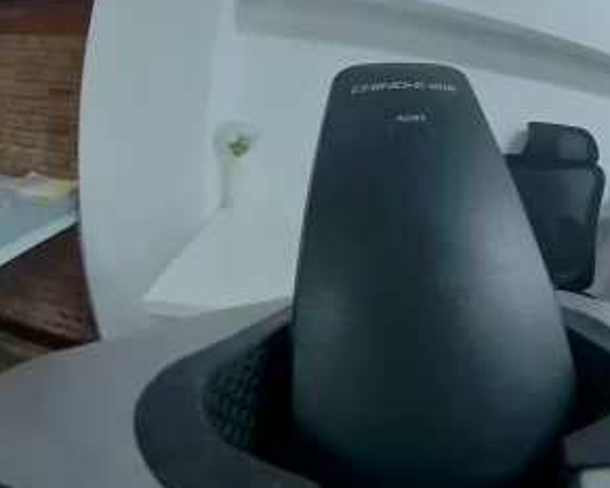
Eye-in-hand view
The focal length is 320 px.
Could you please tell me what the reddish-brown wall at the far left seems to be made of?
Brick
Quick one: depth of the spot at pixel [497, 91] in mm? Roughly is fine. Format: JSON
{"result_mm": 935}
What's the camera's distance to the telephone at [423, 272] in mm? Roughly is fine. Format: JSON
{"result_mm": 75}
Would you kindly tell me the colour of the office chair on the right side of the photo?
The office chair is black.
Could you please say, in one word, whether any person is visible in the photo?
No
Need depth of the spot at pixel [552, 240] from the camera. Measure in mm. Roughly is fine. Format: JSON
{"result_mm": 998}
